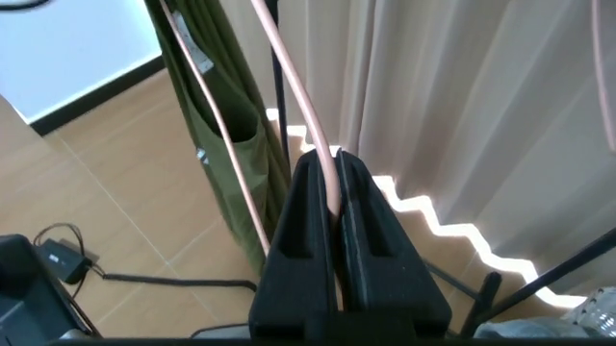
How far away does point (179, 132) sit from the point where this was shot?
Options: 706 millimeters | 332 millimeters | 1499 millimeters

1499 millimeters

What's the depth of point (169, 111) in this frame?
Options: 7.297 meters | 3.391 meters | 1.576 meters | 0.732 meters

1.576 meters

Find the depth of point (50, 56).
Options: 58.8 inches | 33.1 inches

58.8 inches

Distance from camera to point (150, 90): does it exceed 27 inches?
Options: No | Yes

Yes

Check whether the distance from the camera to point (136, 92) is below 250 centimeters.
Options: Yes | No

Yes

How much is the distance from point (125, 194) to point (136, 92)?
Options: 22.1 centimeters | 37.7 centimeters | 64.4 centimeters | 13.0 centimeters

64.4 centimeters

